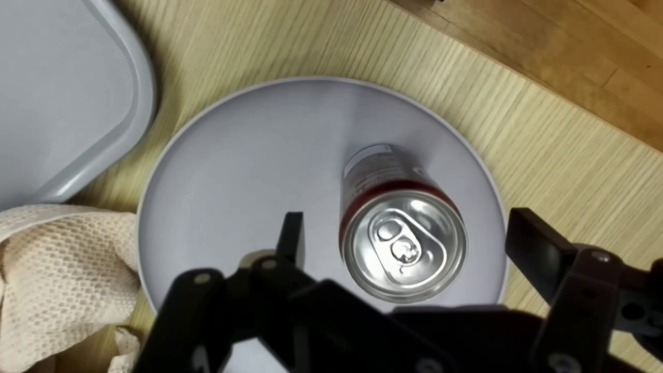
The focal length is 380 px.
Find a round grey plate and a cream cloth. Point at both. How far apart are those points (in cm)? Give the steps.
Round grey plate: pixel (251, 162), depth ≈ 26.2 cm
Cream cloth: pixel (70, 284), depth ≈ 25.6 cm
Gap across the image ≈ 14.7 cm
Depth gap = 26.2 - 25.6 = 0.6 cm
Straight-line distance = √(gap across the image² + depth gap²) = √(14.7² + 0.6²) = 14.7 cm
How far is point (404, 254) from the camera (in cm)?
16.6
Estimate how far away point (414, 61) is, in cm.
24.0
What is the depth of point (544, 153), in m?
0.254
